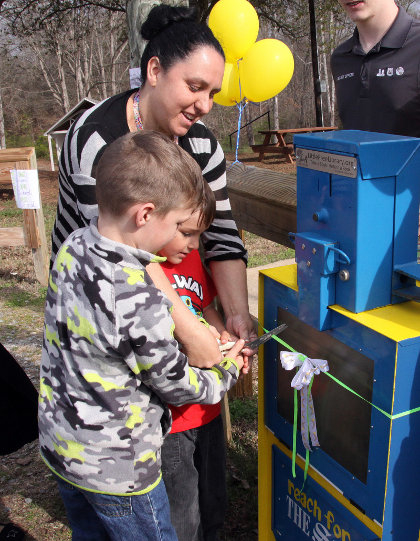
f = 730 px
Query: From the camera, how far is the beaded necklace in metres? Answer in a sentence.
Result: From the lens, the beaded necklace is about 1.47 m away.
Query: What depth would a depth sensor at the camera report for the scissors in metres? Answer in a sentence.
Result: The range from the camera to the scissors is 1.43 m.
Query: Please check if the beaded necklace's width goes beyond 0.03 m. True or false?
Result: false
Query: distance the scissors located at (265, 337) and the beaded necklace located at (139, 118)
I need it in metres. Answer in a sentence.
Result: distance from the scissors located at (265, 337) to the beaded necklace located at (139, 118) is roughly 0.51 m
